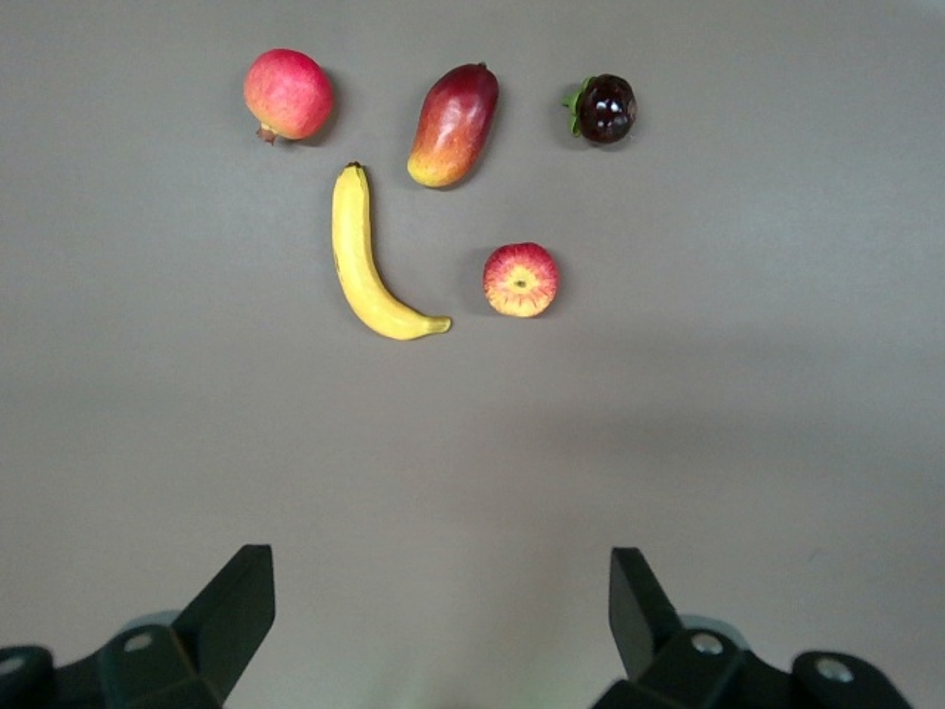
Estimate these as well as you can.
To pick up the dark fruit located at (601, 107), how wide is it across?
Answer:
roughly 5.7 centimeters
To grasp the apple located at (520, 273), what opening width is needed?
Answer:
roughly 7.1 centimeters
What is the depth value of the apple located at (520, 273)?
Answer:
roughly 54.7 centimeters
